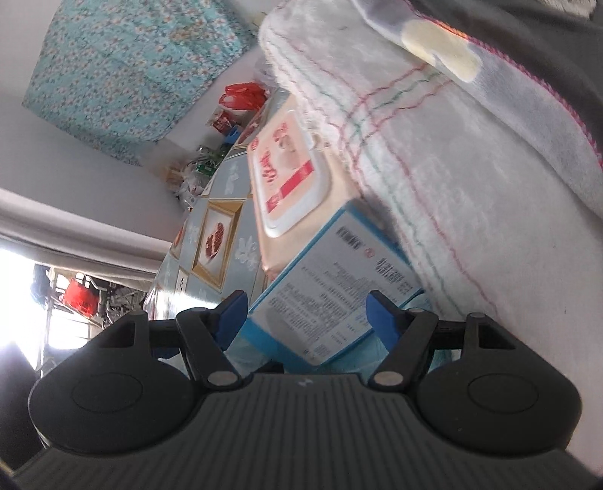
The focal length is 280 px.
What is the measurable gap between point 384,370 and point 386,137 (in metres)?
0.117

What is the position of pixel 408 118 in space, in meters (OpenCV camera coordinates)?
(0.053, -0.061, 0.132)

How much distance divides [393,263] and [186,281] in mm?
440

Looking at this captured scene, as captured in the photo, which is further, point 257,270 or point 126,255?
point 126,255

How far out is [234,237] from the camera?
379 millimetres

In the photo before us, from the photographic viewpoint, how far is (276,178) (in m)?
0.233

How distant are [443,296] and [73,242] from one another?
1.942 meters

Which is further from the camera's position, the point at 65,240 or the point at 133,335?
the point at 65,240

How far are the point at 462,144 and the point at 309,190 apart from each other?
11.4cm

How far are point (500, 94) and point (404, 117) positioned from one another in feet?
0.178

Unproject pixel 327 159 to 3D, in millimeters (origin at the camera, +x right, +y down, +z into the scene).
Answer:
(15, -52, 191)

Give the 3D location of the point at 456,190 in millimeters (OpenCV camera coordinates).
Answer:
(65, -19, 110)

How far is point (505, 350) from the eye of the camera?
5.9 cm

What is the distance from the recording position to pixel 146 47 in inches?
42.42

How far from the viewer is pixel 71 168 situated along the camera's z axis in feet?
4.270

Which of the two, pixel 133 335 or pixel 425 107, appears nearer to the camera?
pixel 133 335

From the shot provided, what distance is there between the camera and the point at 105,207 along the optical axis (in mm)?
1388

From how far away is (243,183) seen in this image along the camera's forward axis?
1.305 ft

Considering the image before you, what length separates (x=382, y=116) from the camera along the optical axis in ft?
0.473

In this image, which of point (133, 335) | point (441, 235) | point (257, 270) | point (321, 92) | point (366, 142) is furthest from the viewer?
point (257, 270)

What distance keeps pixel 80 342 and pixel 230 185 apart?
9.664ft

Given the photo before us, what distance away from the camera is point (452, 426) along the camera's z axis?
0.131ft

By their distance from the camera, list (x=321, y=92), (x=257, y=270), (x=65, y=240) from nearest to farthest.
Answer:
(x=321, y=92) → (x=257, y=270) → (x=65, y=240)
